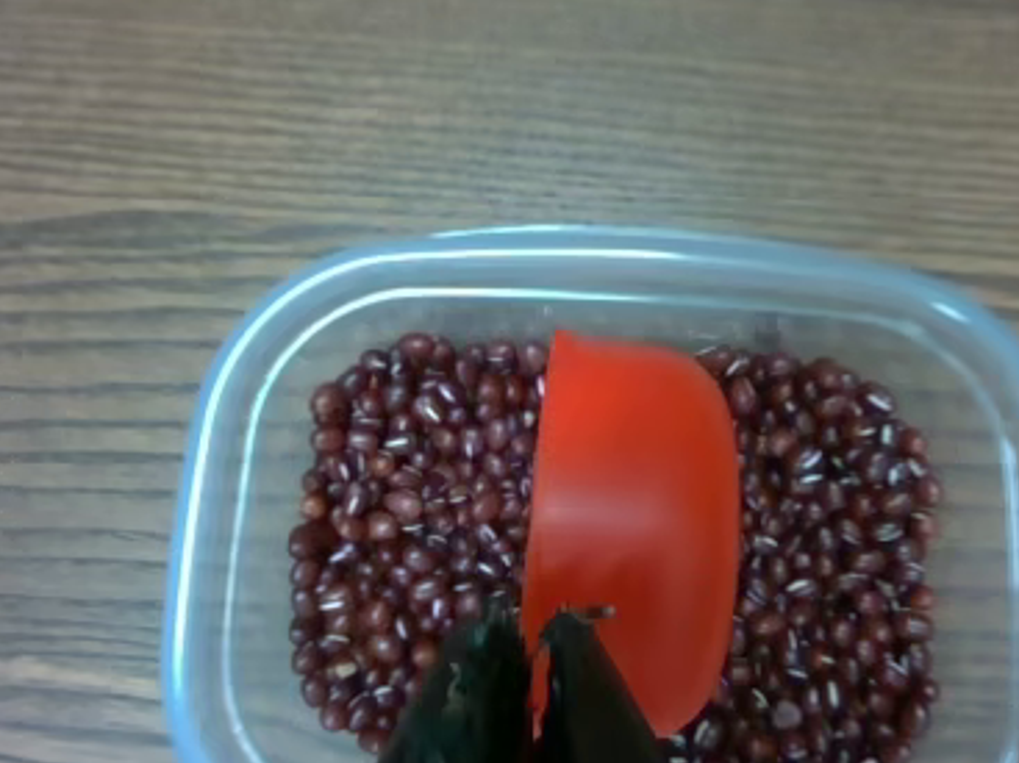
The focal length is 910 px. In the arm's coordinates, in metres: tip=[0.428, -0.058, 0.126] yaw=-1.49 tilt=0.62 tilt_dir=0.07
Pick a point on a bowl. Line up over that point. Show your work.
Bowl: at (681, 289)
Spot straight below the gripper: (544, 576)
Gap right in the picture ≈ 0.025 m
Gap up in the picture ≈ 0.056 m
Picture right, in the arm's axes = (cos(yaw), sin(yaw)) = (cos(-1.49), sin(-1.49)) = (0.081, -0.997)
Picture up, in the arm's axes = (-sin(yaw), cos(yaw)) = (0.997, 0.081)
Move = gap right · picture right + gap up · picture up = 0.025 · (0.081, -0.997) + 0.056 · (0.997, 0.081) = (0.058, -0.020) m
Target = tip + move = (0.428, -0.058) + (0.058, -0.020) = (0.486, -0.078) m
Length of the move = √(0.058² + (-0.020)²) = 0.061 m
Lined up before moving (within 0.02 m)? 0.061 ≥ 0.02, so no
